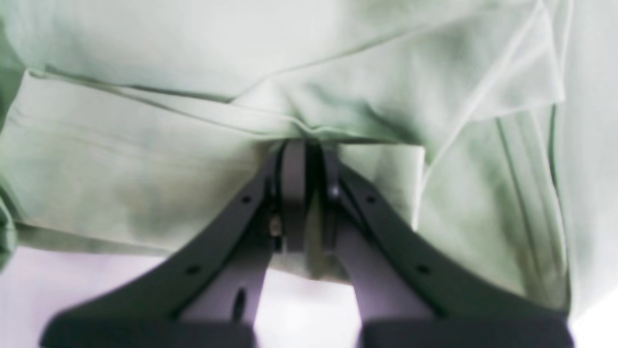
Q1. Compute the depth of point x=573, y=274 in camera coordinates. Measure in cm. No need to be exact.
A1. Roughly 15 cm.

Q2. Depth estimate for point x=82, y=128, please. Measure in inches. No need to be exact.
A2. About 6 in.

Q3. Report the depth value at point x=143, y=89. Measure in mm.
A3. Somewhere near 152 mm.

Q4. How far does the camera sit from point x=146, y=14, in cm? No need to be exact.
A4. Around 14 cm.

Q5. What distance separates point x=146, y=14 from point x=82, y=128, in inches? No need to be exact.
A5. Just about 3 in.

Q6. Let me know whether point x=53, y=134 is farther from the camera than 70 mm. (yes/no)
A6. Yes.

